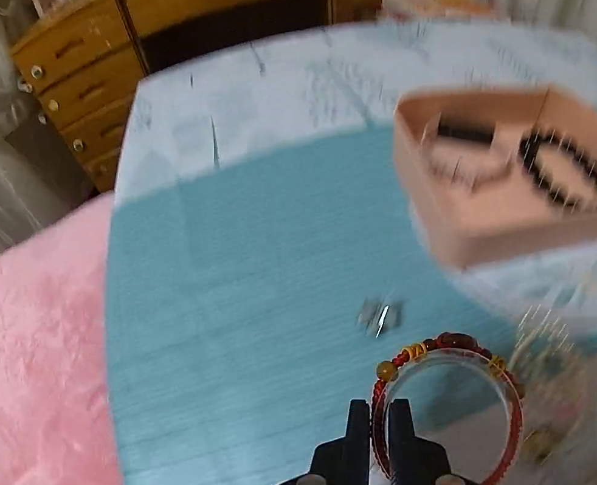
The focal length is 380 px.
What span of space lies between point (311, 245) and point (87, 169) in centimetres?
112.9

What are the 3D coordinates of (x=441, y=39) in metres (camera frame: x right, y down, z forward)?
(0.153, -0.253, 0.381)

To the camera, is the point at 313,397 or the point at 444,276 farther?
the point at 444,276

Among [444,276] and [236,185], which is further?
[236,185]

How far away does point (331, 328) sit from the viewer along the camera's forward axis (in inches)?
8.07

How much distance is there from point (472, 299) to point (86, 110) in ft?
3.64

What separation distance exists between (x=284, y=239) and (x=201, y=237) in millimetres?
60

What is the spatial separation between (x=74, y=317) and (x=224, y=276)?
280mm

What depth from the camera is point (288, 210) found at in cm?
25.6

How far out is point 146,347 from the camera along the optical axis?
0.22 m

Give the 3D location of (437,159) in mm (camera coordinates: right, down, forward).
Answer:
(100, -65, 261)

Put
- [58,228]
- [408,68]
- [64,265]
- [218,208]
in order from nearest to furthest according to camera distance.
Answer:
[218,208] → [408,68] → [64,265] → [58,228]

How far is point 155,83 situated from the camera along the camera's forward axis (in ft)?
1.32

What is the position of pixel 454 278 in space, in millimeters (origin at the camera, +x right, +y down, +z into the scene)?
(93, 20, 210)

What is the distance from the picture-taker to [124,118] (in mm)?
982

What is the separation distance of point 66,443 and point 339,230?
0.37 meters

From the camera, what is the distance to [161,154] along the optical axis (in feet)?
1.05

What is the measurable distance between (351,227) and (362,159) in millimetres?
64

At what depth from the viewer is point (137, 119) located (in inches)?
14.33

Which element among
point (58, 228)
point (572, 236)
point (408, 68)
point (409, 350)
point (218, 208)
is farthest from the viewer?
point (58, 228)

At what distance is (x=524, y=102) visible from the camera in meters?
0.25

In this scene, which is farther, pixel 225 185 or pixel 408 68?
pixel 408 68

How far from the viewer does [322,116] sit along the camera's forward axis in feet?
1.02
